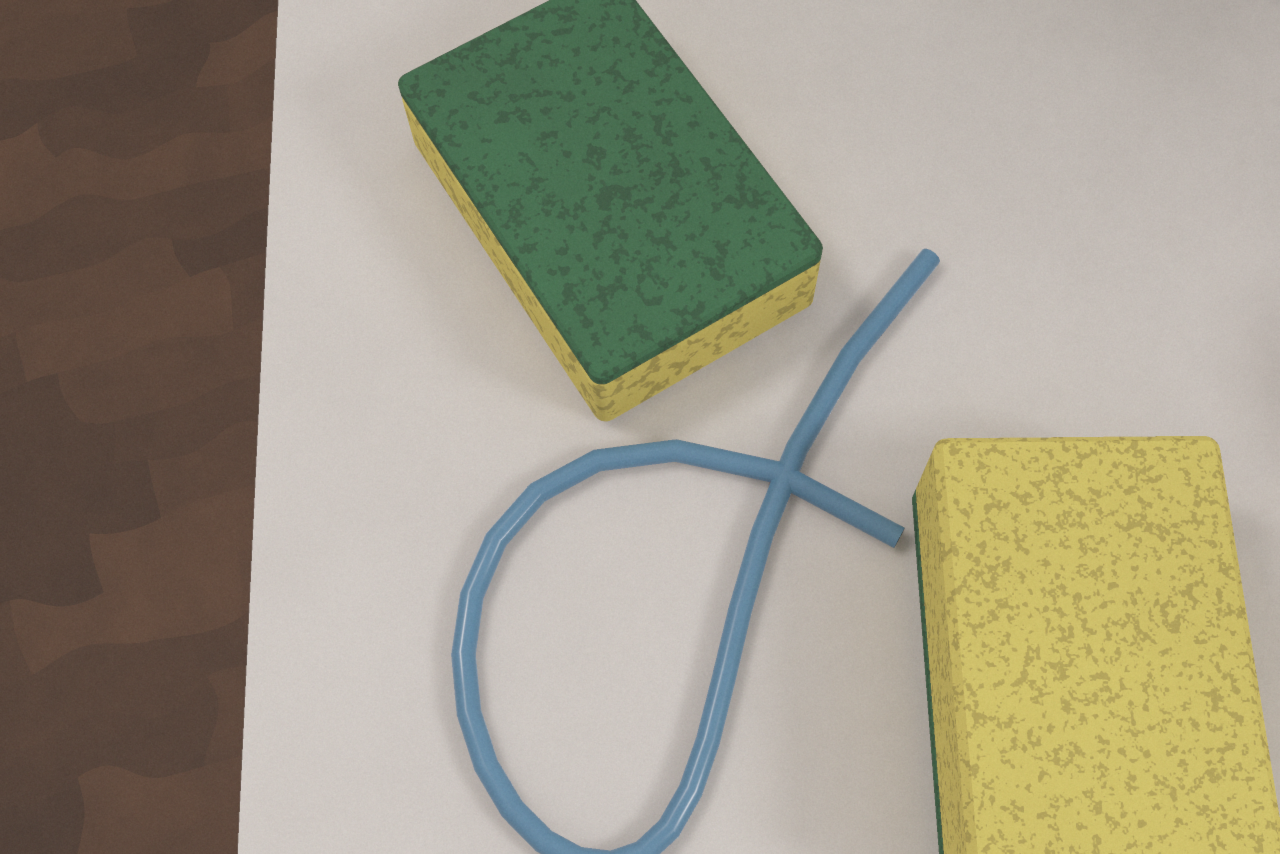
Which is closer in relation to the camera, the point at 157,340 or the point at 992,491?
the point at 992,491

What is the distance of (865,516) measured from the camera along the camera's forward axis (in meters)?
0.393

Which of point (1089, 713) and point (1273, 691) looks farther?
point (1273, 691)

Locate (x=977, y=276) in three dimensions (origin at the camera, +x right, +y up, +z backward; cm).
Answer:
(9.6, 4.3, -42.7)

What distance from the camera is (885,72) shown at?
0.454 metres

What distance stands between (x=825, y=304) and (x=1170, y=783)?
0.160 metres

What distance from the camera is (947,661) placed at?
35.2 centimetres

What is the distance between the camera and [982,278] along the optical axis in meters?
0.427

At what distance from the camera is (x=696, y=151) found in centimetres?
40.8

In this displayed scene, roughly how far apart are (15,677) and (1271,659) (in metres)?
1.022

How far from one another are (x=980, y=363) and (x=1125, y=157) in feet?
0.269

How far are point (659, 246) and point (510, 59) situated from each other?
73 millimetres

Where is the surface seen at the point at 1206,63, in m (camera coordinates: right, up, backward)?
(0.171, 0.110, -0.453)

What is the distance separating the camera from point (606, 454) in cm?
40.1

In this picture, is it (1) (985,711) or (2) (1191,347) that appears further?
(2) (1191,347)

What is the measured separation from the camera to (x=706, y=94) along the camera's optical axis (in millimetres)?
415

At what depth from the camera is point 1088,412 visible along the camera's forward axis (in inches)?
16.15

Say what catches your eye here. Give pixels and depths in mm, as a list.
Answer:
- sponge (611, 196): 403 mm
